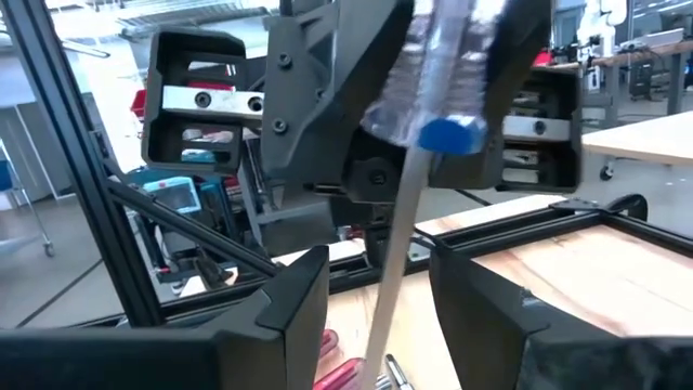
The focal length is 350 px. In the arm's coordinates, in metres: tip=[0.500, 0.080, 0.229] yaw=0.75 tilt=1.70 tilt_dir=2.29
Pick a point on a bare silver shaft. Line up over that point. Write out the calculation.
Bare silver shaft: pixel (417, 161)
Going straight down, the gripper lands at: (381, 256)
Gap right in the image: about 0.016 m
Gap up in the image: about -0.005 m, after correcting for the viewing angle (in raw pixels, the point is above the landing spot)
Image right, in the arm's axes = (cos(yaw), sin(yaw)) = (cos(0.75), sin(0.75)) = (0.732, 0.682)
Image up, in the arm's axes = (-sin(yaw), cos(yaw)) = (-0.682, 0.732)
Move = gap right * image right + gap up * image up = 0.016 * (0.732, 0.682) + (-0.005) * (-0.682, 0.732) = (0.015, 0.007) m
Goal = tip + move = (0.500, 0.080) + (0.015, 0.007) = (0.515, 0.087) m
Distance to move = sqrt(0.015^2 + 0.007^2) = 0.017 m
Lined up to begin with (within 0.02 m)? 0.017 < 0.02, so yes
